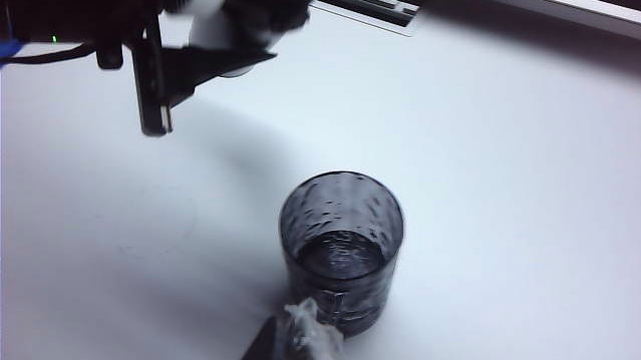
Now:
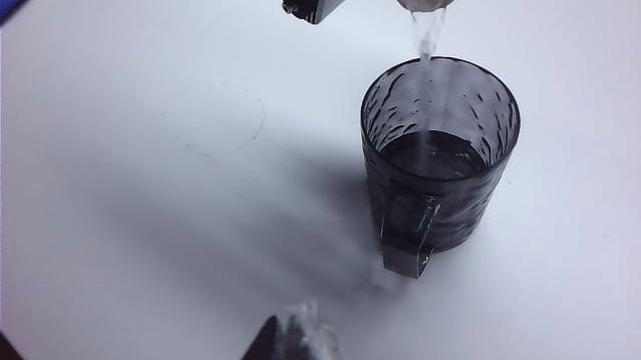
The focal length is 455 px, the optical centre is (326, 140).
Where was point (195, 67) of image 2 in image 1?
[128, 170]
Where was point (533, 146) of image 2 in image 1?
[428, 234]
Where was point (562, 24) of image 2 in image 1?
[447, 126]
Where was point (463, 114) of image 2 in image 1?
[366, 213]
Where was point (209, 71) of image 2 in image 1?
[142, 174]
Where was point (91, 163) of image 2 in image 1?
[23, 271]
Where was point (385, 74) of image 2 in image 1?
[300, 187]
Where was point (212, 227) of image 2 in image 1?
[144, 328]
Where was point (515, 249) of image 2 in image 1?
[417, 327]
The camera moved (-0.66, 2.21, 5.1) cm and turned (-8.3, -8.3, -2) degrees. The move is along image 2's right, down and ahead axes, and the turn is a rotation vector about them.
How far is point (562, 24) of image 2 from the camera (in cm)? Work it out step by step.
Match in image 1: (447, 126)
Lens distortion: small
With the camera's turn undone = (447, 126) rotated by (8.3, 8.3, 2) degrees = (525, 62)
Parallax in y = 62 - 24 = 38 px
Pixels from centre = 62 - 140 = -78 px
Depth = (focal length · move down - pixels from centre · move ahead) / parallax = (455 · 2.21 - (-78) · 5.1) / 38 = (1005.55 - (-397.8)) / 38 = 1403.35 / 38 = 36.9 cm
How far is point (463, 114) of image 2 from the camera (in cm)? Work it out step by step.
Match in image 1: (366, 213)
Lens distortion: small
With the camera's turn undone = (366, 213) rotated by (8.3, 8.3, 2) degrees = (431, 150)
Parallax in y = 150 - 114 = 36 px
Pixels from centre = 150 - 140 = 10 px
Depth = (focal length · move down - pixels from centre · move ahead) / parallax = (455 · 2.21 - 10 · 5.1) / 36 = (1005.55 - 51) / 36 = 954.55 / 36 = 26.5 cm
